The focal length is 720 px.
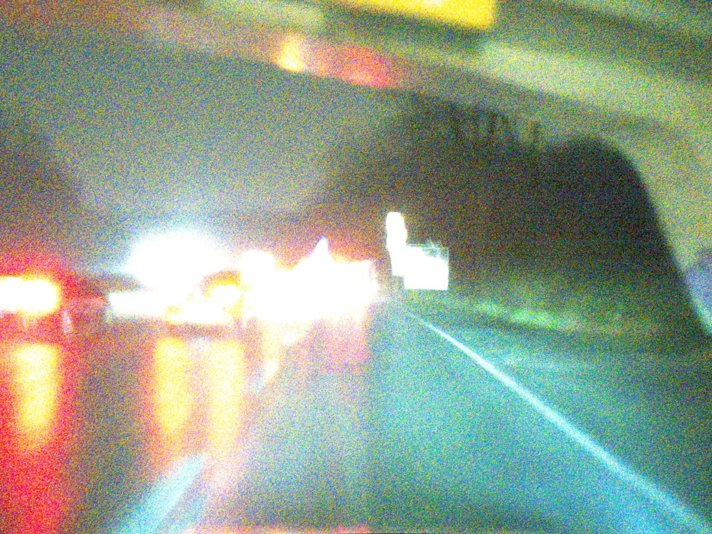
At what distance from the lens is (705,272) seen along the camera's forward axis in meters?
17.9

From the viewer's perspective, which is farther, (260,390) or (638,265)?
(638,265)

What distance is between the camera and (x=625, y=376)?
1142cm

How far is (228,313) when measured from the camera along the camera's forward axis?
1548cm

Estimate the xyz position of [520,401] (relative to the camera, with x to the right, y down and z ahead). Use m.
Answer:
(1.88, 1.47, 8.15)

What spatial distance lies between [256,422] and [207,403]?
1275mm

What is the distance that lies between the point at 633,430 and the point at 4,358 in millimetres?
11887

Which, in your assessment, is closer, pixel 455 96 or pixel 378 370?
pixel 378 370

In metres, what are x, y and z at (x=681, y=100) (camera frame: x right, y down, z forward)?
(7.25, -3.54, 15.72)

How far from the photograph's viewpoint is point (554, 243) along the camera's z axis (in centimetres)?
2483

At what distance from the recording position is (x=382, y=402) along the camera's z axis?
801 centimetres

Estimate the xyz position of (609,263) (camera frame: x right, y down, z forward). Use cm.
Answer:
(859, -12, 2395)

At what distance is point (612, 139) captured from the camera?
57.5ft

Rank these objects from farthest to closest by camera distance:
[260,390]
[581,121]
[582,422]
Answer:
1. [581,121]
2. [260,390]
3. [582,422]

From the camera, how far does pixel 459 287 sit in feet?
123

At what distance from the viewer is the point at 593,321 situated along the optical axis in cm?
2052

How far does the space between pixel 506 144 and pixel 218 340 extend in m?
31.9

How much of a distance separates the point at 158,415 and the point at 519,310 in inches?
762

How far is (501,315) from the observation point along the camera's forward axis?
2658 centimetres

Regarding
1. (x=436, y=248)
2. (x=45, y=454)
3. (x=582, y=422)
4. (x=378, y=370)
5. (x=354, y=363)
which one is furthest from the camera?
(x=436, y=248)

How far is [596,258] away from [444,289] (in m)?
14.5

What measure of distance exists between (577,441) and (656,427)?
1.50 meters

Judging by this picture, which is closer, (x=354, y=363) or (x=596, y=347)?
(x=354, y=363)
